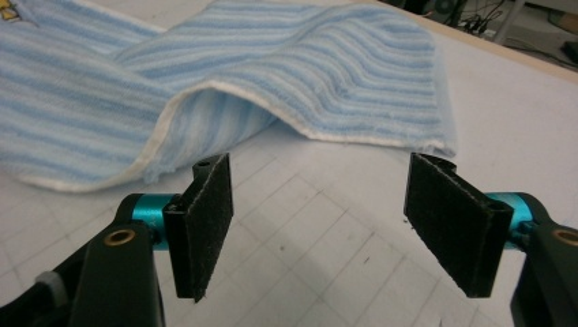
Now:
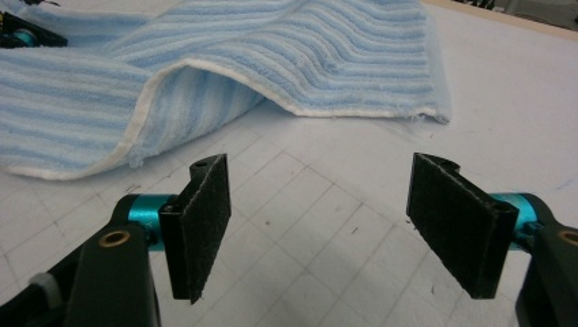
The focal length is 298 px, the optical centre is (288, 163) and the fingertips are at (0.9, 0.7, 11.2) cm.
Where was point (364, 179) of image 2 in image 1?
[375, 208]
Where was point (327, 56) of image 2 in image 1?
[341, 81]
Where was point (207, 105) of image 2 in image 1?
[224, 124]
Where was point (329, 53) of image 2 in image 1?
[343, 79]
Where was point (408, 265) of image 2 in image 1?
[417, 298]
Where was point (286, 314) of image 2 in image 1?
out of view
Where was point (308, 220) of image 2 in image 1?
[322, 247]
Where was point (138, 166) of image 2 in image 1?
[152, 182]
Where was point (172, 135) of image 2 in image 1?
[189, 153]
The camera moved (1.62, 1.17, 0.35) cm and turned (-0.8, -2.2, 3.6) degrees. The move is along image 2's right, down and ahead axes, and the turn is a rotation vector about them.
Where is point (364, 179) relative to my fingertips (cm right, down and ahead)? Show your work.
Match in image 1: (375, 208)
Lens distortion: small
With the camera's turn undone = (375, 208) rotated by (0.8, 2.2, -3.6) degrees = (390, 198)
Shift in x = 390 - 364 = 26 px
Pixels from centre = 390 - 288 = 102 px
Depth = (focal length * move right - pixels from centre * move ahead) / shift = (298 * 1.62 - 102 * 0.35) / 26 = (482.76 - 35.7) / 26 = 447.06 / 26 = 17.2 cm
Right of the camera = (x - centre x) * depth / focal length = (364 - 288) * 17.2 / 298 = 4.4 cm
Down from the camera = (y - centre y) * depth / focal length = (179 - 163) * 17.2 / 298 = 0.9 cm
From the fingertips = (right, down, depth) - fingertips = (4.4, 0.9, 17.2) - (0.9, 0.7, 11.2) = (3.5, 0.2, 6.0) cm
Between the fingers? no
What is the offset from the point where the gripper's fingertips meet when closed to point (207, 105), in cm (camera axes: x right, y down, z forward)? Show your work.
Match in image 1: (224, 124)
Lens distortion: small
With the camera's turn undone = (224, 124) rotated by (0.8, 2.2, -3.6) degrees = (233, 124)
Shift in x = 233 - 207 = 26 px
Pixels from centre = 233 - 288 = -55 px
Depth = (focal length * move right - pixels from centre * move ahead) / shift = (298 * 1.62 - (-55) * 0.35) / 26 = (482.76 - (-19.25)) / 26 = 502.01 / 26 = 19.3 cm
Right of the camera = (x - centre x) * depth / focal length = (207 - 288) * 19.3 / 298 = -5.2 cm
Down from the camera = (y - centre y) * depth / focal length = (105 - 163) * 19.3 / 298 = -3.8 cm
From the fingertips = (right, down, depth) - fingertips = (-5.2, -3.8, 19.3) - (0.9, 0.7, 11.2) = (-6.1, -4.5, 8.1) cm
Between the fingers? no
